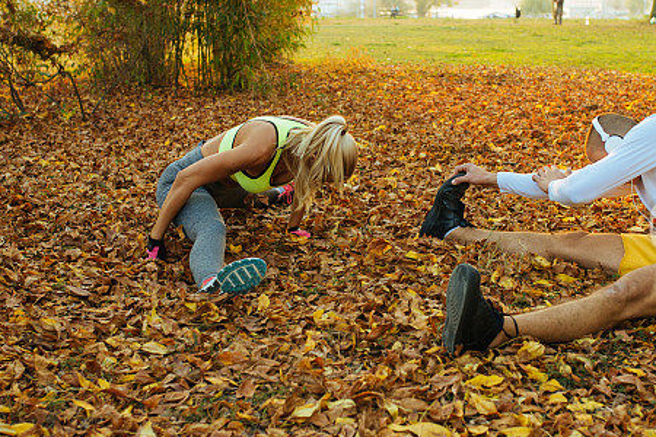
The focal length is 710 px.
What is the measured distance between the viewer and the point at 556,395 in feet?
9.49

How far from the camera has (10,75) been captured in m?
8.51

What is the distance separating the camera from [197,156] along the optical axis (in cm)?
470

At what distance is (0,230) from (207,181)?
1.75 meters

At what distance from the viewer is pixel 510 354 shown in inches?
126

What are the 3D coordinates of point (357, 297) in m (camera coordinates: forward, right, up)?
(3.95, 0.17, -0.44)

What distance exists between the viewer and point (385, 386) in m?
3.02

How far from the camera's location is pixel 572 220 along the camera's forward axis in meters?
5.22

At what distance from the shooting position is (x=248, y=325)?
3.69m

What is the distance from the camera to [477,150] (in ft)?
23.6

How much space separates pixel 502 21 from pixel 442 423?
2992 centimetres

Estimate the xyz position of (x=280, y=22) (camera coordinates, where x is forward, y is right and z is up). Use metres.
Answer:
(11.30, -0.72, 3.08)

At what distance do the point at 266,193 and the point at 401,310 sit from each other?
1926 millimetres

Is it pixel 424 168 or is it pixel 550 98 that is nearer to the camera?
pixel 424 168

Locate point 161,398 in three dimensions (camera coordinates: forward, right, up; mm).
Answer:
(3046, -693, -755)

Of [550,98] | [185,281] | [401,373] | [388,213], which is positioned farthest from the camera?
[550,98]

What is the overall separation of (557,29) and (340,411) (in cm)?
2281

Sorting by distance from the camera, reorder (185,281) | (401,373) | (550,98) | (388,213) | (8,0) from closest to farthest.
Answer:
(401,373), (185,281), (388,213), (8,0), (550,98)

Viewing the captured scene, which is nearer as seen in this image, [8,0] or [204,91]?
[8,0]

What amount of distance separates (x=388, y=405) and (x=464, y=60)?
1251 centimetres

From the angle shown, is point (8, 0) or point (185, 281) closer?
point (185, 281)

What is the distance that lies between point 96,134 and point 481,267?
208 inches

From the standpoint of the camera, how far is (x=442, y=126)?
326 inches
